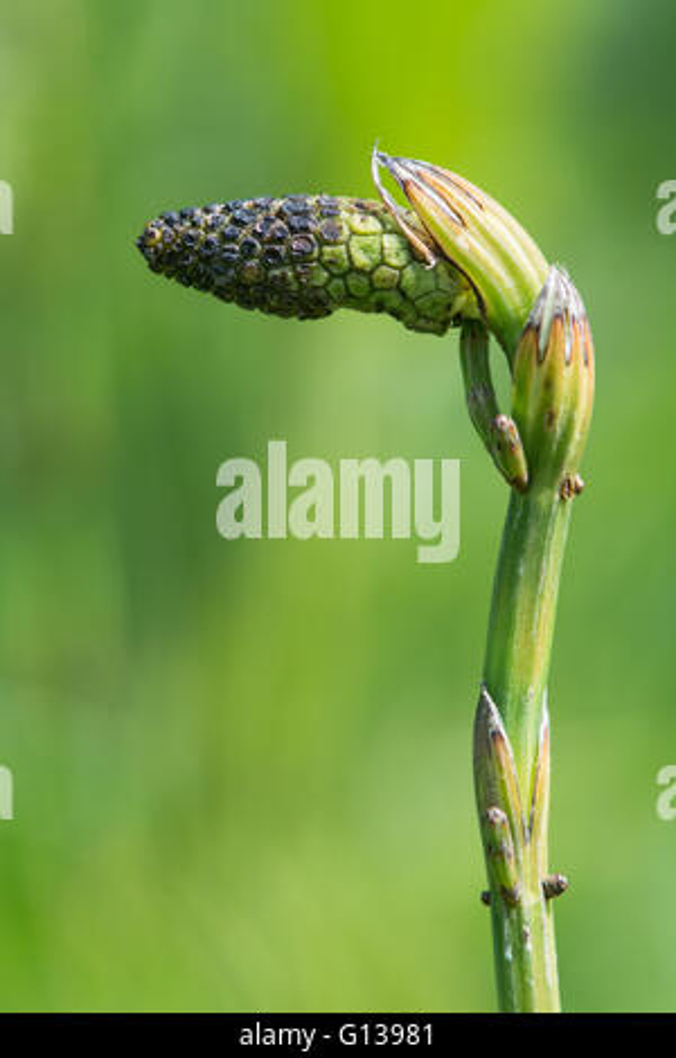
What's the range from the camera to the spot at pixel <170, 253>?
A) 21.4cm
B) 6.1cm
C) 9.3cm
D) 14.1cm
D)
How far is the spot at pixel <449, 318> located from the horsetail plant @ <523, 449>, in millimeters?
13mm
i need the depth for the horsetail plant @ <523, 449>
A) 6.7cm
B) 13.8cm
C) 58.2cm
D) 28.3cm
B)
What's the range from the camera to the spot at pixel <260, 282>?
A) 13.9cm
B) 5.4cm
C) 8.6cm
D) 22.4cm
A)
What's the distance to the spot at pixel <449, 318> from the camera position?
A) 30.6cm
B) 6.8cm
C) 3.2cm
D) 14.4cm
D)
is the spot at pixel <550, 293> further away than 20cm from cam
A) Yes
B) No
B)
